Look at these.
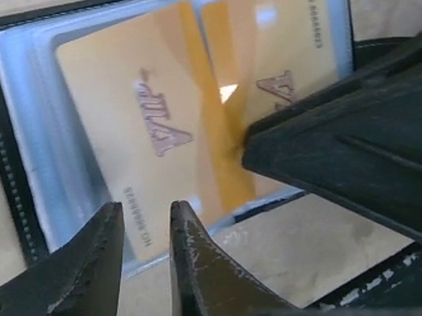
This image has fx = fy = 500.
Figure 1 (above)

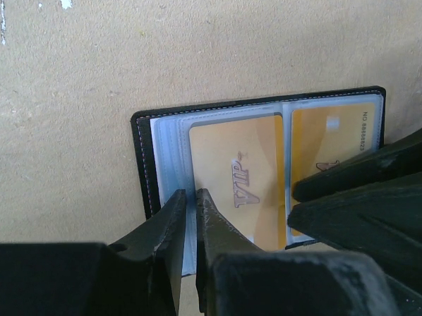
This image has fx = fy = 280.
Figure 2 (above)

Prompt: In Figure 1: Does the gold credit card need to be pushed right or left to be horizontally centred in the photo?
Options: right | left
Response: right

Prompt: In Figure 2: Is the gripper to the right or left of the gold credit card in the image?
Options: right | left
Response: left

